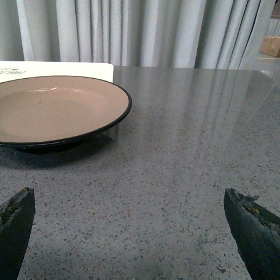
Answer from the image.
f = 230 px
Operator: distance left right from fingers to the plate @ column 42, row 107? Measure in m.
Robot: About 0.106 m to the left, I think.
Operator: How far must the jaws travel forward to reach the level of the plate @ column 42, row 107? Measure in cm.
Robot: Close to 25.7 cm.
